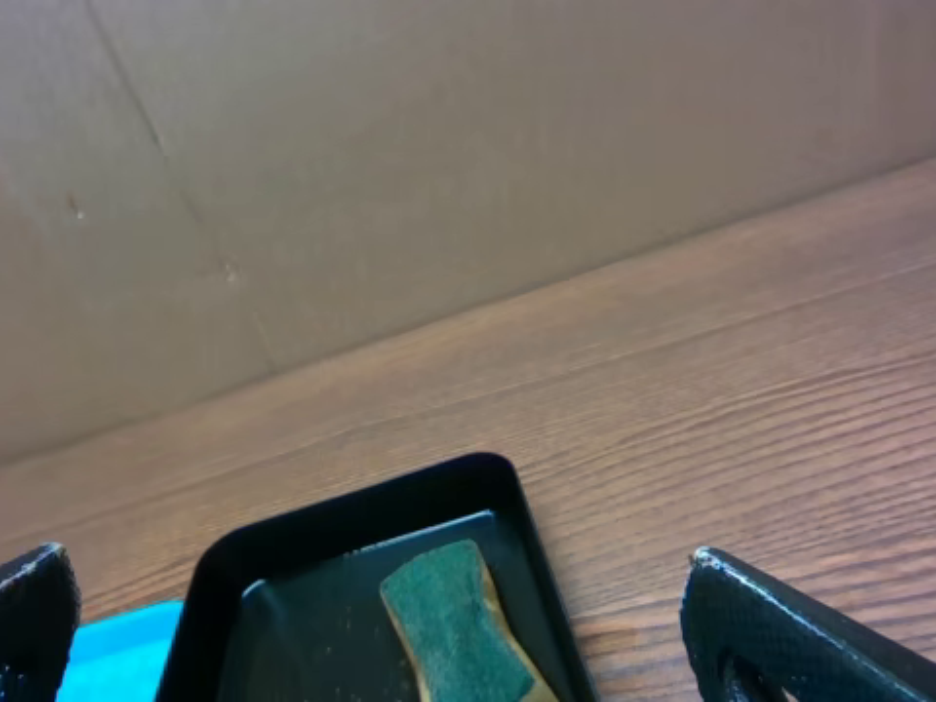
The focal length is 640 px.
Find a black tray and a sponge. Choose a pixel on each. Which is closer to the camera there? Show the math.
Black tray: pixel (285, 636), depth ≈ 34.0 cm
Sponge: pixel (441, 597), depth ≈ 28.3 cm
Depths: 28.3 < 34.0
Answer: sponge
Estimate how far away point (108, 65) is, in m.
0.53
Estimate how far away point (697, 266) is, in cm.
53.5
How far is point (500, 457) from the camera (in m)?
0.34
